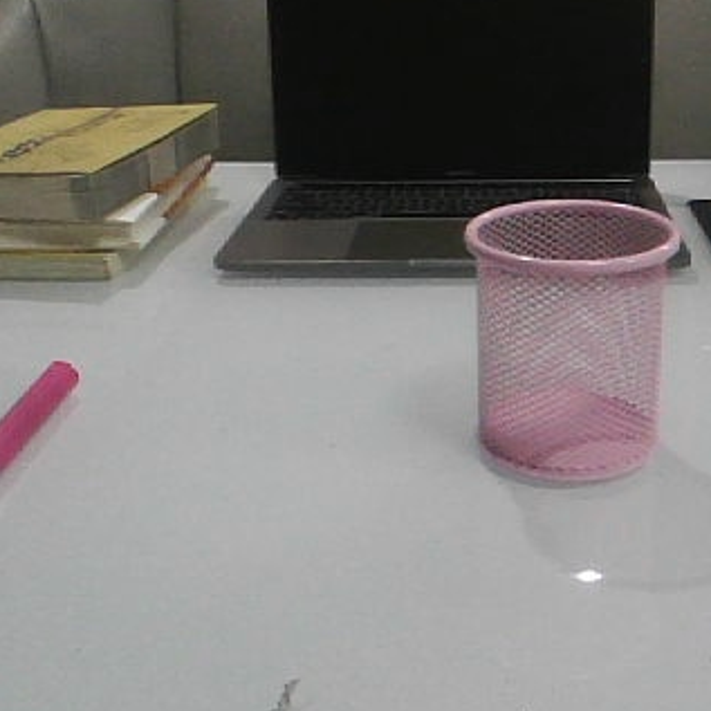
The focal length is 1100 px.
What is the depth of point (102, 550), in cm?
42.4
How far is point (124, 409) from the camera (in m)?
0.536
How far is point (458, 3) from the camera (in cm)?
85.6
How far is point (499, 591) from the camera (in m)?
0.400
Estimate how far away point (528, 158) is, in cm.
87.9
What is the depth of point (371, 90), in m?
0.871
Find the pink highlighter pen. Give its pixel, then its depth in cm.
(21, 427), 48.9 cm
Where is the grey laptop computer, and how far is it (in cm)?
(431, 66), 86.9 cm
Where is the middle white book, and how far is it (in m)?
(131, 223), 0.703 m
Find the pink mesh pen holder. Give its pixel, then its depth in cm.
(570, 292), 42.7 cm
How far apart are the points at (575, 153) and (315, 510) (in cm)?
50.6
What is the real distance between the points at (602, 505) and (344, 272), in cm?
30.6
